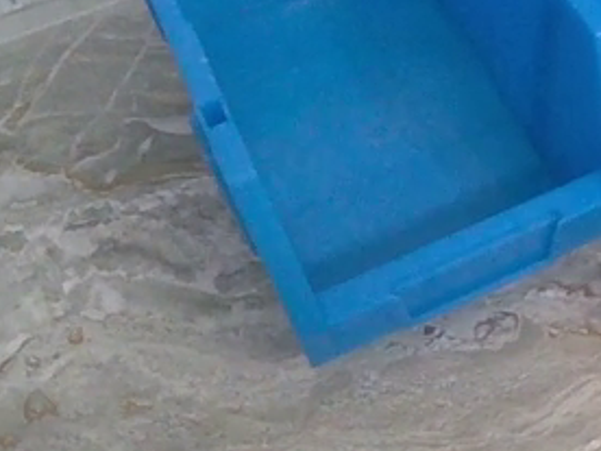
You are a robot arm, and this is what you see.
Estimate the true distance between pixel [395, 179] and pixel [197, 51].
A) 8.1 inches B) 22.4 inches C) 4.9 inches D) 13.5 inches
C) 4.9 inches
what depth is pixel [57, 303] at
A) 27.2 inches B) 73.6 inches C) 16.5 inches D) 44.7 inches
C) 16.5 inches
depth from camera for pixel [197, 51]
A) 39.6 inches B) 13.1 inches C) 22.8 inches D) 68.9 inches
B) 13.1 inches
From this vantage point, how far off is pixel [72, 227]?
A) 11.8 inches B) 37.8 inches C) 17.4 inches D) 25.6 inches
C) 17.4 inches
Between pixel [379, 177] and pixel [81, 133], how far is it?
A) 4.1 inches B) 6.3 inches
B) 6.3 inches
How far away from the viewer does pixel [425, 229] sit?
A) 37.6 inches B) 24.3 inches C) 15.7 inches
C) 15.7 inches
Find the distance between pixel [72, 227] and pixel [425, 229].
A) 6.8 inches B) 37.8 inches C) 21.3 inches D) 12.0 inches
A) 6.8 inches
